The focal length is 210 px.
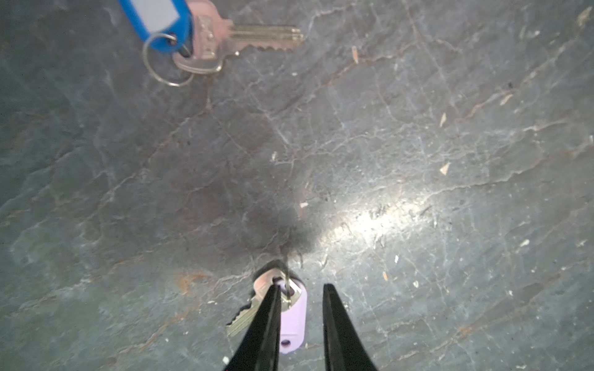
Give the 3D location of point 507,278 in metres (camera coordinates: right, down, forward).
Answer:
(0.132, 0.060, 0.133)

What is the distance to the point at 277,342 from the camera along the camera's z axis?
0.300 feet

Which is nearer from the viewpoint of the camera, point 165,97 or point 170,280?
point 165,97

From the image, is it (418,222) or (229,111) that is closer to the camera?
(229,111)

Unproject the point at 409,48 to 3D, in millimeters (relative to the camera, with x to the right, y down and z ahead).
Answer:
(49, -55, 94)

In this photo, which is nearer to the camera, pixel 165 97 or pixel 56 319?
pixel 165 97

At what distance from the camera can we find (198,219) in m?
0.105

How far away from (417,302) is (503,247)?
2.39 inches

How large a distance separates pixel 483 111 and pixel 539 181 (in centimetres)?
5.6

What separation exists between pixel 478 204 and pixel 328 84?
4.17 inches

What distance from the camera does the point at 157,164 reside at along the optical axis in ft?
0.318

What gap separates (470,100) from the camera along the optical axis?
10.2 cm

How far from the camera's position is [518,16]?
9.5cm

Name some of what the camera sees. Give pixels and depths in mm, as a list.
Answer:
- lilac-tagged key (291, 316): 122 mm
- blue-tagged key (205, 38): 85 mm

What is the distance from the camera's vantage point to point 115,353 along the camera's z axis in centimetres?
12.1

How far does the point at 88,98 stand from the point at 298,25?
94mm

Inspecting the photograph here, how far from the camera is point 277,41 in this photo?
88 millimetres

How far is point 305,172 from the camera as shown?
104 millimetres
